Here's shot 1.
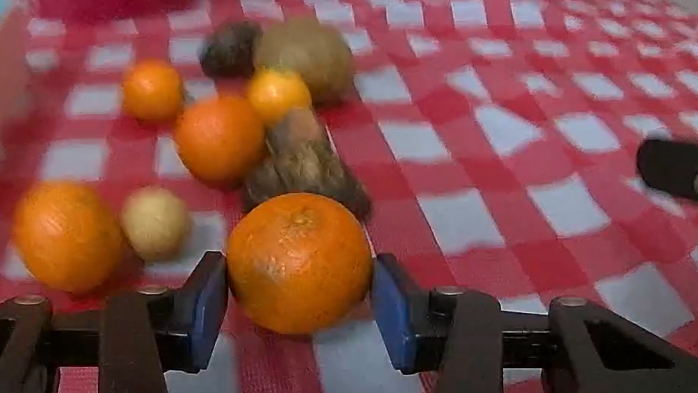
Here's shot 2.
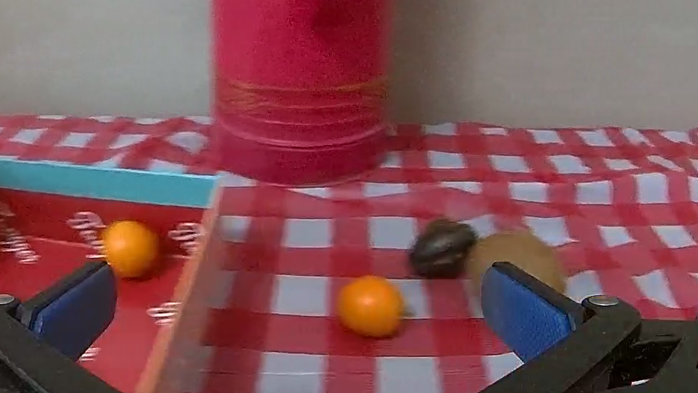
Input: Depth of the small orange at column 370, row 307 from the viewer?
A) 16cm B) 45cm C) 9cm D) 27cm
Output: D
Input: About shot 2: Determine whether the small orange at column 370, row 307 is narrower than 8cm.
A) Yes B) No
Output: A
